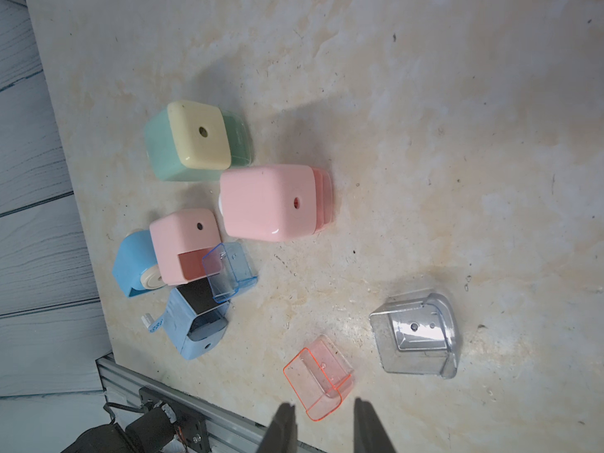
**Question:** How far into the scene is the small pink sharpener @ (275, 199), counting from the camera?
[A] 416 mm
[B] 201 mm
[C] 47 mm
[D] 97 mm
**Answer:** B

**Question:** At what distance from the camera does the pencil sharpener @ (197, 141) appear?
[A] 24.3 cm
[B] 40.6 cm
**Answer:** A

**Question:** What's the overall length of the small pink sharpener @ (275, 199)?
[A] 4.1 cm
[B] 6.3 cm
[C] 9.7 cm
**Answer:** C

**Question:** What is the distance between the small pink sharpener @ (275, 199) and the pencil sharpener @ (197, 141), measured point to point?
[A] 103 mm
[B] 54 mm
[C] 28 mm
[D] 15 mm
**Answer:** A

